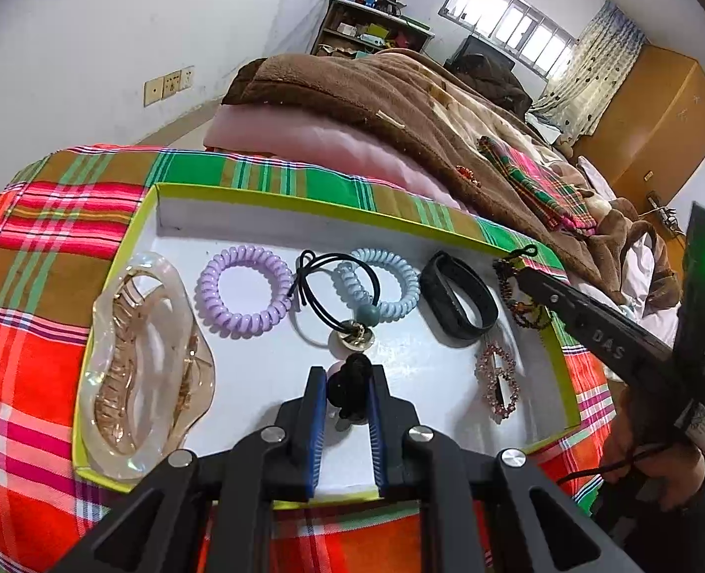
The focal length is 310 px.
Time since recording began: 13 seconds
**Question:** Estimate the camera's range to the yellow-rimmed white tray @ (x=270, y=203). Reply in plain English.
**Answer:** 169 millimetres, roughly.

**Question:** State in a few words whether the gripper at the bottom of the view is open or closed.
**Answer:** Partly open, jaws apart.

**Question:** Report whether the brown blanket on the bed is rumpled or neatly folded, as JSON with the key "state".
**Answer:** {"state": "rumpled"}

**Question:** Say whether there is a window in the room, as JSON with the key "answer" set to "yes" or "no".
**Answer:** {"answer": "yes"}

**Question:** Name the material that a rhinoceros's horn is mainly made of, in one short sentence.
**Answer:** A rhinoceros's horn is made mainly of keratin.

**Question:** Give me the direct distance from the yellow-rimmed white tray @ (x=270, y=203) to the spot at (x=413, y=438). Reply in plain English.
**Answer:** approx 145 millimetres

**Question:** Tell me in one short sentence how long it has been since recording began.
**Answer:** It has been 13 seconds since recording began.

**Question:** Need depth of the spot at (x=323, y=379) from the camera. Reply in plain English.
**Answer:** I'd estimate 110 millimetres.

